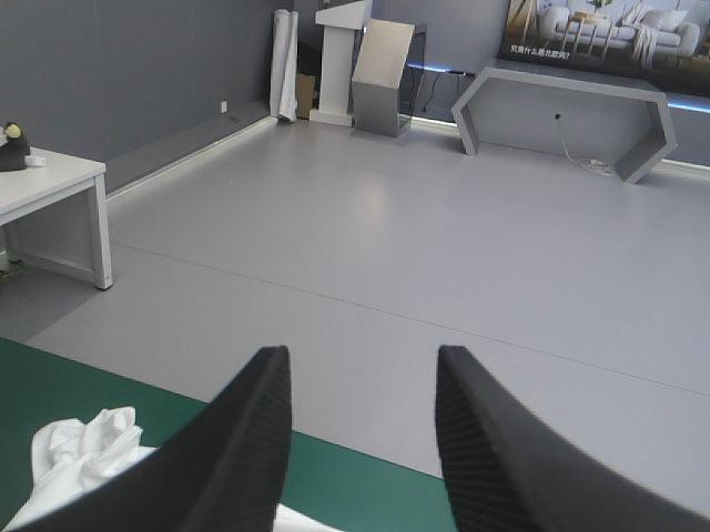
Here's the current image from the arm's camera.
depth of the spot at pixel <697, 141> 142.4 in
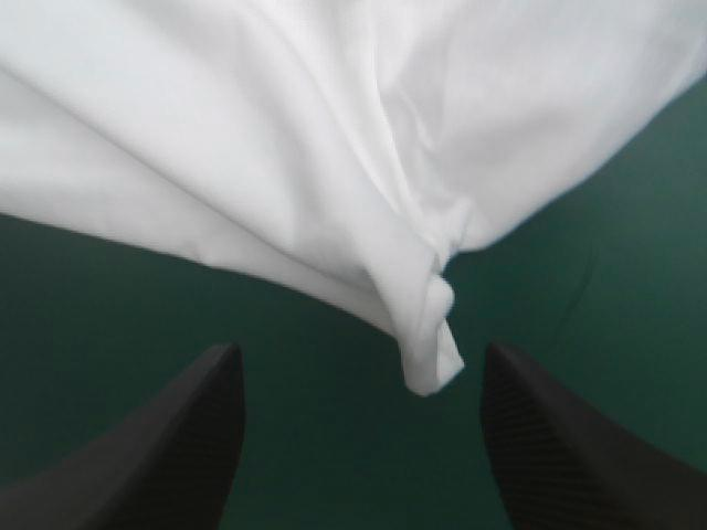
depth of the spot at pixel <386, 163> 6.9 in
